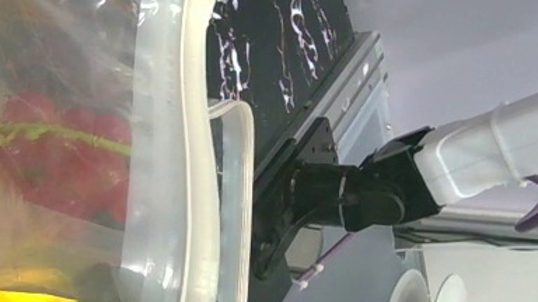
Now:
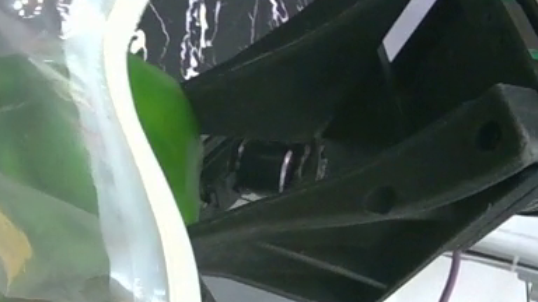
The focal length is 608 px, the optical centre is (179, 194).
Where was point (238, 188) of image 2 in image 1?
[296, 222]
